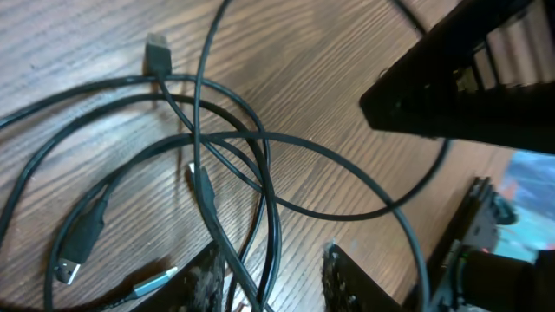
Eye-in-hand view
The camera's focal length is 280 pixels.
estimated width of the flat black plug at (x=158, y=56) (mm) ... 16
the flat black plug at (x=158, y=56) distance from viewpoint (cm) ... 18
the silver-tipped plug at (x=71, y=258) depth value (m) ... 0.16
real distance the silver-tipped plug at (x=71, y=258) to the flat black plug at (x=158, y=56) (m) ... 0.13
